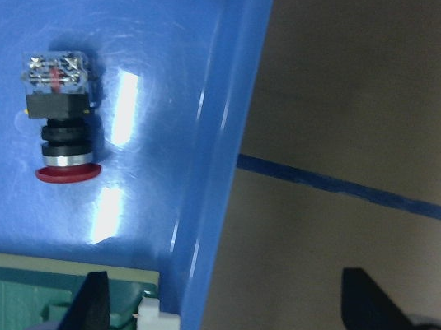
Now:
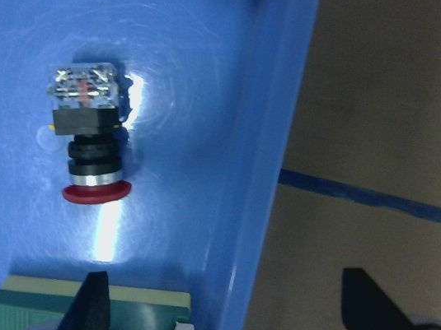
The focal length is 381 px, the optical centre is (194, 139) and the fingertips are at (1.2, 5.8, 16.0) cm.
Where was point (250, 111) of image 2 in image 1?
[212, 103]
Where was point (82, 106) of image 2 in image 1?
[54, 91]
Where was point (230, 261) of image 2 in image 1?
[192, 244]
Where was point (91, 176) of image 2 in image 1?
[63, 157]
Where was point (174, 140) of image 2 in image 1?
[143, 126]
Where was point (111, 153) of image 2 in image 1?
[81, 136]
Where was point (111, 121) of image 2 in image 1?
[81, 106]
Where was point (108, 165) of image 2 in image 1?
[78, 147]
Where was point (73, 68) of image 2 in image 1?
[45, 56]
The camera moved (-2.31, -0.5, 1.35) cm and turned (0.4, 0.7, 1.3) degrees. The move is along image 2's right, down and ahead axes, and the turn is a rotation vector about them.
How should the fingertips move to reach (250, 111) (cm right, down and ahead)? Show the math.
Match in image 1: (212, 103)
Lens distortion: small
With the camera's turn undone = (212, 103) rotated by (-0.4, -0.7, -1.3) degrees = (207, 105)
Parallax in x = 207 - 250 = -43 px
Pixels from centre = 207 - 194 = 13 px
Depth = (focal length * move right - pixels from centre * move ahead) / parallax = (381 * (-2.31) - 13 * 1.35) / (-43) = (-880.11 - 17.55) / (-43) = -897.66 / (-43) = 20.9 cm
Right of the camera = (x - centre x) * depth / focal length = (250 - 194) * 20.9 / 381 = 3.1 cm
Down from the camera = (y - centre y) * depth / focal length = (111 - 139) * 20.9 / 381 = -1.5 cm
Offset = (right, down, depth) - fingertips = (3.1, -1.5, 20.9) - (1.2, 5.8, 16.0) = (1.9, -7.3, 4.9) cm
Between the fingers? no
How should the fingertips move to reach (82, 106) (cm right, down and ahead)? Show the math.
Match in image 1: (54, 91)
Lens distortion: small
With the camera's turn undone = (54, 91) rotated by (-0.4, -0.7, -1.3) degrees = (48, 97)
Parallax in x = 48 - 82 = -34 px
Pixels from centre = 48 - 194 = -146 px
Depth = (focal length * move right - pixels from centre * move ahead) / parallax = (381 * (-2.31) - (-146) * 1.35) / (-34) = (-880.11 - (-197.1)) / (-34) = -683.01 / (-34) = 20.1 cm
Right of the camera = (x - centre x) * depth / focal length = (82 - 194) * 20.1 / 381 = -5.9 cm
Down from the camera = (y - centre y) * depth / focal length = (106 - 139) * 20.1 / 381 = -1.7 cm
Offset = (right, down, depth) - fingertips = (-5.9, -1.7, 20.1) - (1.2, 5.8, 16.0) = (-7.1, -7.5, 4.1) cm
Between the fingers? no
